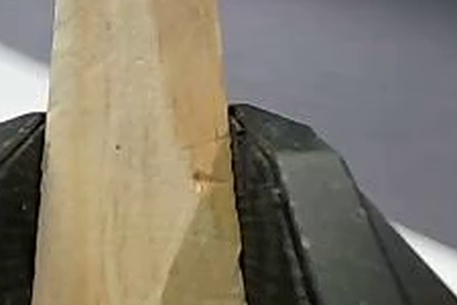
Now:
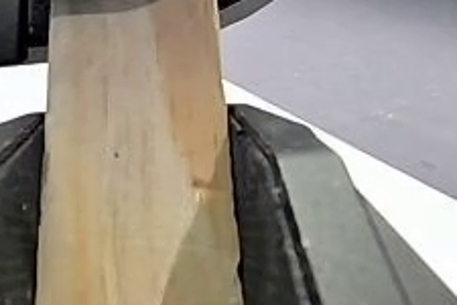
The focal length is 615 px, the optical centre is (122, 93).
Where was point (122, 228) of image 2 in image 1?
moved
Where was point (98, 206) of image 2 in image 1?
moved
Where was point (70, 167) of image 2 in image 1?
moved
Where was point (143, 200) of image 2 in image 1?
moved
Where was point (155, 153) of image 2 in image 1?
moved
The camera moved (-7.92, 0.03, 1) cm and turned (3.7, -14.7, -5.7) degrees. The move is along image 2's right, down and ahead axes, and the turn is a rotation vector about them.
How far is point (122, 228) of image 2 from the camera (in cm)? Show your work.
Match in image 1: it moved, so can't triangulate
Depth: about 9.1 cm
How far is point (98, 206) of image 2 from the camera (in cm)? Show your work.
Match in image 1: it moved, so can't triangulate
Depth: about 9.1 cm
